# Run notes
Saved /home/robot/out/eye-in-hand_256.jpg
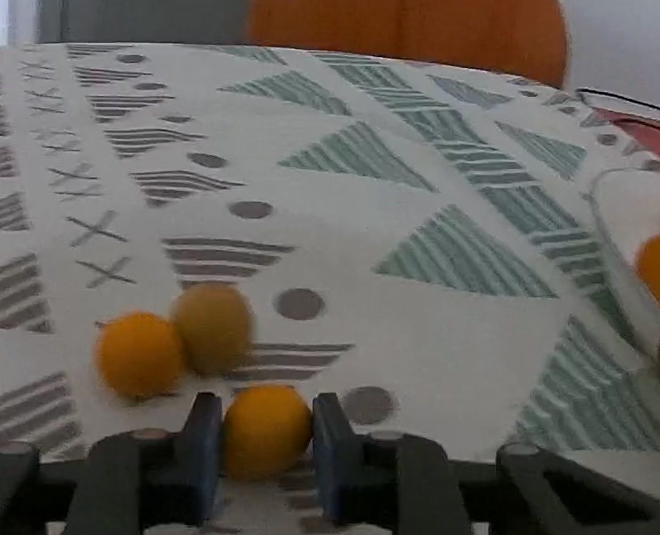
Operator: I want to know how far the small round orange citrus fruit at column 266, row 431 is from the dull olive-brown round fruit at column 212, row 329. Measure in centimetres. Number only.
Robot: 4.7
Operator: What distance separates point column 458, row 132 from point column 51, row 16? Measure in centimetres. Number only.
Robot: 137.1
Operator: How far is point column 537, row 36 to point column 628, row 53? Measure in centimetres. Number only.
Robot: 31.6
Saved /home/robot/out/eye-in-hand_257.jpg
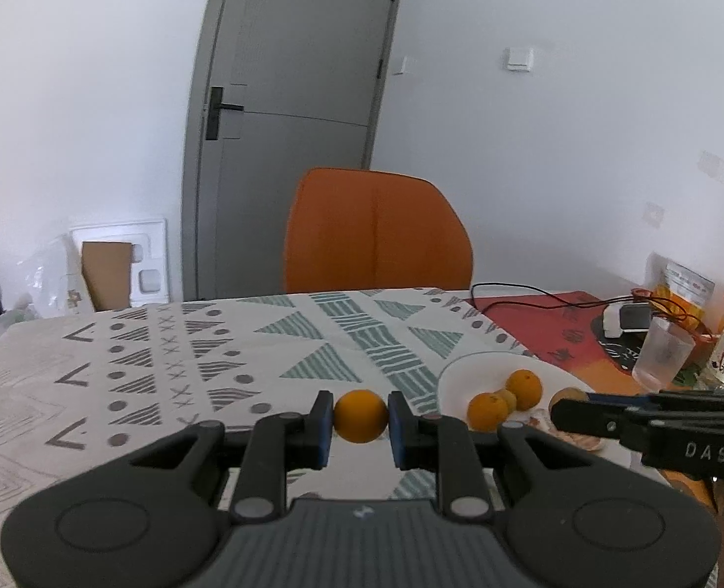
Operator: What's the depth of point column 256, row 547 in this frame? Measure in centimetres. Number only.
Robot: 4.6
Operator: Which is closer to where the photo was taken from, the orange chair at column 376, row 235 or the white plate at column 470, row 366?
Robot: white plate
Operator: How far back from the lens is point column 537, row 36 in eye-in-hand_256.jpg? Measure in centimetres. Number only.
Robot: 76.9
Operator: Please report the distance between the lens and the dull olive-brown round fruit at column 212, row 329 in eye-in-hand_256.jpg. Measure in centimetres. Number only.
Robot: 17.7
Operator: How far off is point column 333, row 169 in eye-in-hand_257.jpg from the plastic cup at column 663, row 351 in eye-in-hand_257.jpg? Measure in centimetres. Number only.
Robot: 72.4
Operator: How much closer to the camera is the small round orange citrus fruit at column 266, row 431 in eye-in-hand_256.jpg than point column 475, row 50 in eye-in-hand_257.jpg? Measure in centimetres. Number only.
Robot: 92.8
